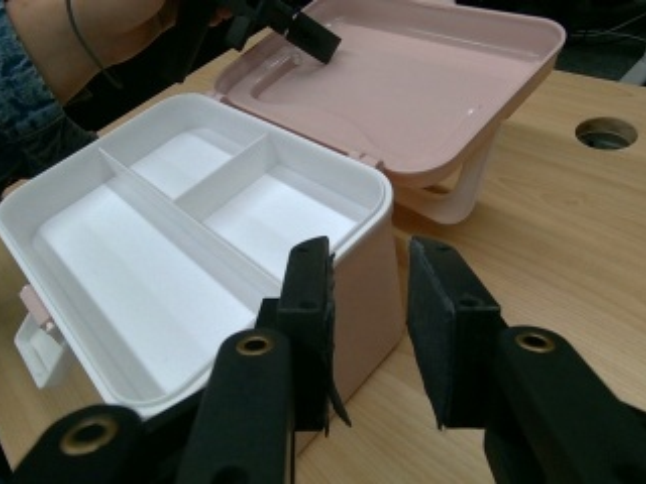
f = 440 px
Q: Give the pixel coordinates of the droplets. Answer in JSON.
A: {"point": null}
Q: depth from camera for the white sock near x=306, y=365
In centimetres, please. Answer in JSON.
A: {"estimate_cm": null}
Q: Say whether the lid near x=412, y=81 is located less than 70 cm from the camera that shot this. Answer in JSON.
A: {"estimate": true}
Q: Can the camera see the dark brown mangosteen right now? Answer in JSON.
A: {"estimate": false}
Q: Point to the box. Answer in JSON.
A: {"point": [158, 243]}
